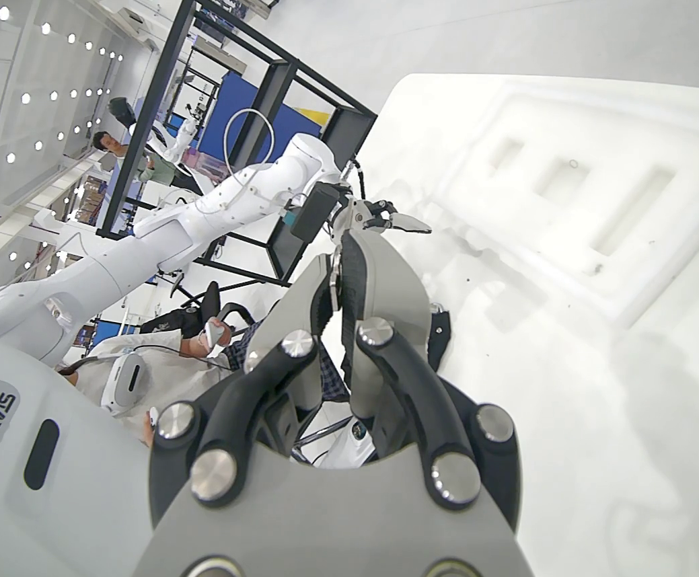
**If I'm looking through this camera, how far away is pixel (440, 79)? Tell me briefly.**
The camera is separated from pixel (440, 79) by 23.1 inches.

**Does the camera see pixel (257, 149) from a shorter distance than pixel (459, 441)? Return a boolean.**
False

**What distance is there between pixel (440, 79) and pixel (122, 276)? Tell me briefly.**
The distance of pixel (440, 79) from pixel (122, 276) is about 27.2 inches.

